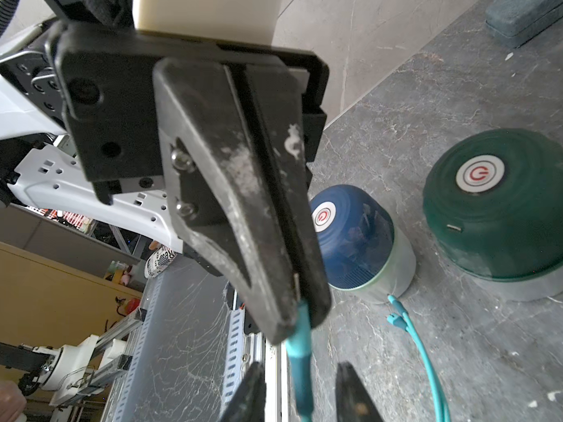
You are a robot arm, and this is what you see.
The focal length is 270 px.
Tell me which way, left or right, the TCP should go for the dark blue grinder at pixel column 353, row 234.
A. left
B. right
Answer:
B.
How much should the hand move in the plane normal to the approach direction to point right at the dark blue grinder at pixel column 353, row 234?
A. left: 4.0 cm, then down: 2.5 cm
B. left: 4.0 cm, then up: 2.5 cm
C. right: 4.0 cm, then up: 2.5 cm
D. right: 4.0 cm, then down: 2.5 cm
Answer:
D.
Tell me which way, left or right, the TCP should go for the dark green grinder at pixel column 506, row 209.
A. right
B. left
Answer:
A.
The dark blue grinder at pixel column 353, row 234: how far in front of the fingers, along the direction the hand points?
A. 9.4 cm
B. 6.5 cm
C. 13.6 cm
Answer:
C.
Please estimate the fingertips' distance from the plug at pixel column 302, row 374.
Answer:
1.9 cm
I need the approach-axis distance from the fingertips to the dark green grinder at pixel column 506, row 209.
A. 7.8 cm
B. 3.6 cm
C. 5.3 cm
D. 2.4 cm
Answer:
A.
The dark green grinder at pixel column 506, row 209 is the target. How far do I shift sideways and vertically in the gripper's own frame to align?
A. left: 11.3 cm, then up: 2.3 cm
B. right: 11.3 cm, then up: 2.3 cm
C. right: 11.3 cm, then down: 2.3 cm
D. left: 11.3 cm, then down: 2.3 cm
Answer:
B.
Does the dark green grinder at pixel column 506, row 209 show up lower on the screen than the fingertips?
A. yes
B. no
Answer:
B.
